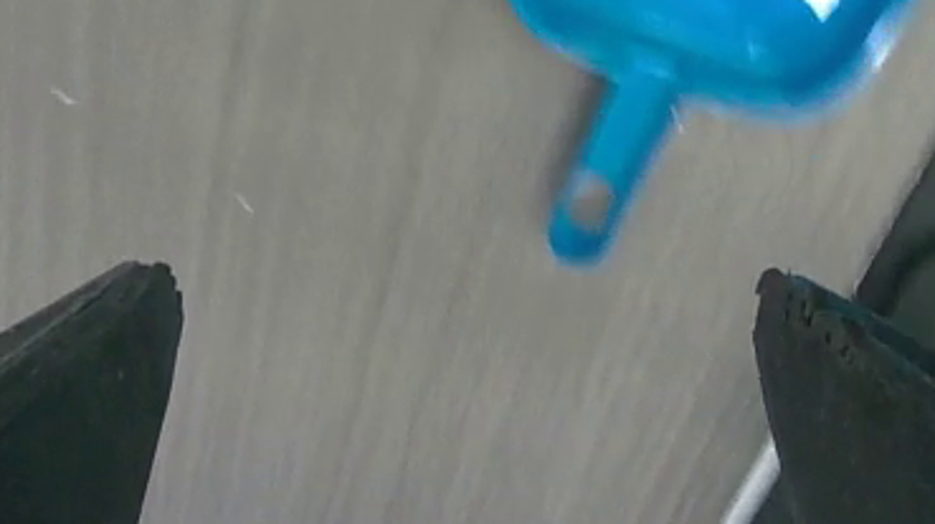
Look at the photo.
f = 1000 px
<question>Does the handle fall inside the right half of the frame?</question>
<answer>Yes.</answer>
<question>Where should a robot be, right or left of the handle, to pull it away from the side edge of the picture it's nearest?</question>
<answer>Left.</answer>
